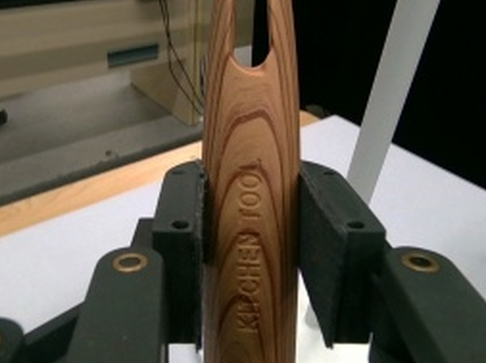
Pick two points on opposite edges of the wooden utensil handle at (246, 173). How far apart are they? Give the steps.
Physical size ~ 2.0 cm
Edge pixels: (208, 173), (296, 173)
Size in the image = 296 - 208 = 88 px
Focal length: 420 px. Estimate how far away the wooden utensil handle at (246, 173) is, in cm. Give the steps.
Depth = focal length * physical size / size in the image = 420 * 2.0 / 88 = 9.5 cm
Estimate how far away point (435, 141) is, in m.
1.120
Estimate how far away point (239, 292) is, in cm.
9.5
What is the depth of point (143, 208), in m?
0.483
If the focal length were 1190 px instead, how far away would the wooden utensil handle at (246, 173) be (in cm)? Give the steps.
Depth = focal length * physical size / size in the image = 1190 * 2.0 / 88 = 27.0 cm
